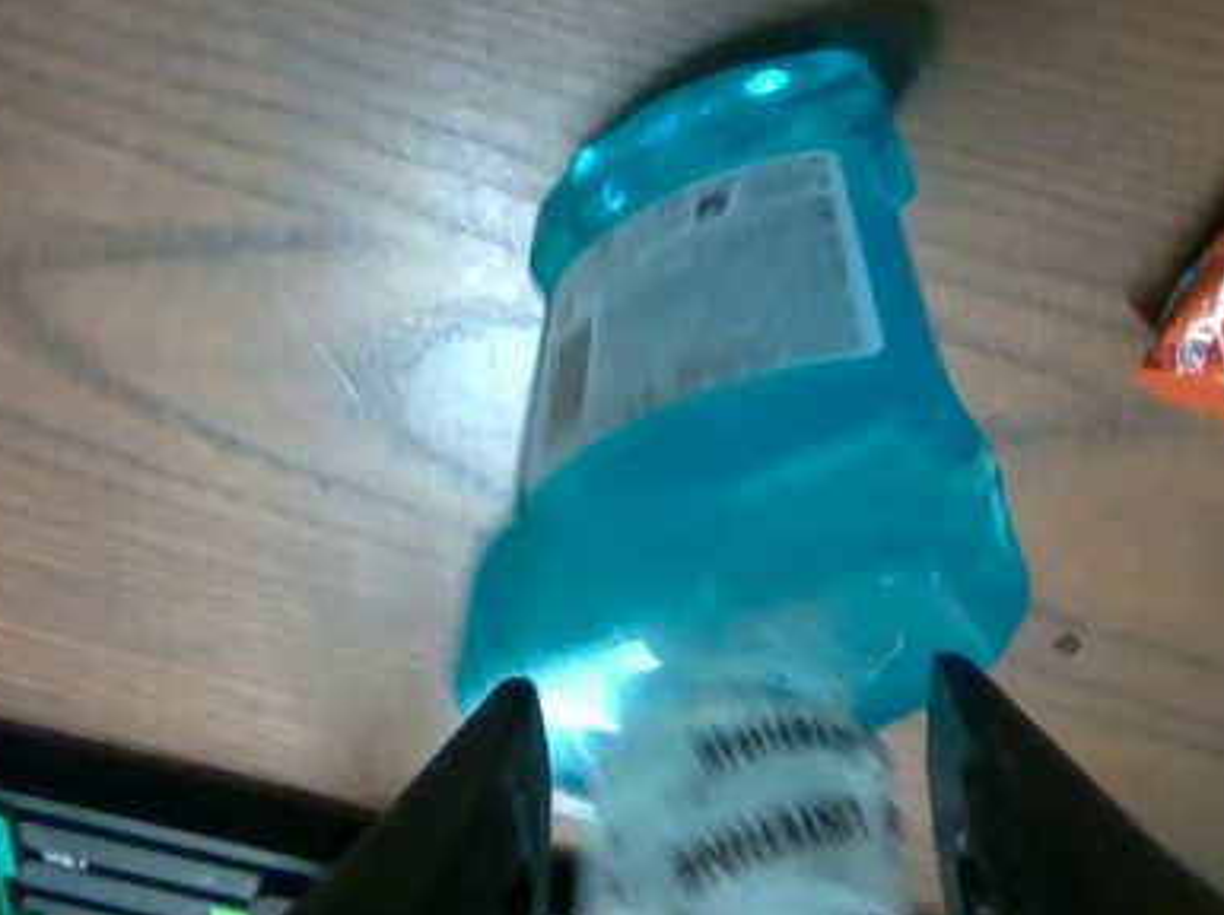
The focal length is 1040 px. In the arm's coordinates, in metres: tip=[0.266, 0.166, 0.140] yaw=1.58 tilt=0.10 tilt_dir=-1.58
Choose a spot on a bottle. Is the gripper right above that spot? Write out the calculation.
Bottle: pixel (732, 351)
Where the gripper would land: (726, 601)
Offset right in the picture ≈ -0.003 m
Offset up in the picture ≈ 0.014 m
Picture right, in the arm's axes = (cos(yaw), sin(yaw)) = (cos(1.58), sin(1.58)) = (-0.009, 1.000)
Picture up, in the arm's axes = (-sin(yaw), cos(yaw)) = (-1.000, -0.009)
Move = offset right · picture right + offset up · picture up = -0.003 · (-0.009, 1.000) + 0.014 · (-1.000, -0.009) = (-0.014, -0.003) m
Goal = tip + move = (0.266, 0.166) + (-0.014, -0.003) = (0.252, 0.163) m
Distance to move = √((-0.014)² + (-0.003)²) = 0.014 m
Lined up (within 0.02 m)? 0.014 < 0.02, so yes
